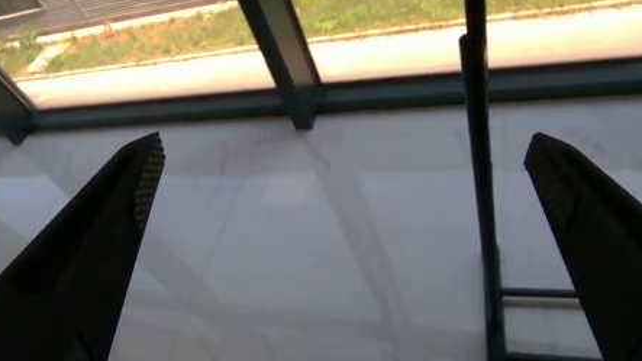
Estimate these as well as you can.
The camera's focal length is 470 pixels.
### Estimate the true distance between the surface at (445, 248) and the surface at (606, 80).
56 centimeters

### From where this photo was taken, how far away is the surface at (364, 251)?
105 centimeters

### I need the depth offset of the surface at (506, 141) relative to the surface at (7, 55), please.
-57 centimeters

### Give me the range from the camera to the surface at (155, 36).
152 centimeters

